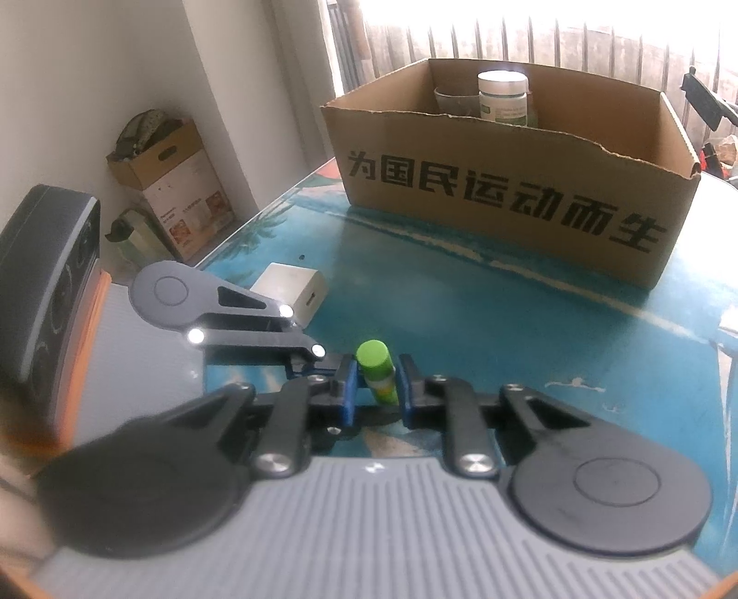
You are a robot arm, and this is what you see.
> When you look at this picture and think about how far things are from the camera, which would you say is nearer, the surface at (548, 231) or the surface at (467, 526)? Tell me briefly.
Going with the surface at (467, 526).
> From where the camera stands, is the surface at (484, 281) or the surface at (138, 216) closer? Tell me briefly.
The surface at (484, 281).
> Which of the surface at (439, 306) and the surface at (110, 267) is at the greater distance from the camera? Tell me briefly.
Probably the surface at (110, 267).
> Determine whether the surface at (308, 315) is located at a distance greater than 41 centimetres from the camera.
No.
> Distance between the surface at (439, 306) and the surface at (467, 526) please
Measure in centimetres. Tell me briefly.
About 21.6 centimetres.
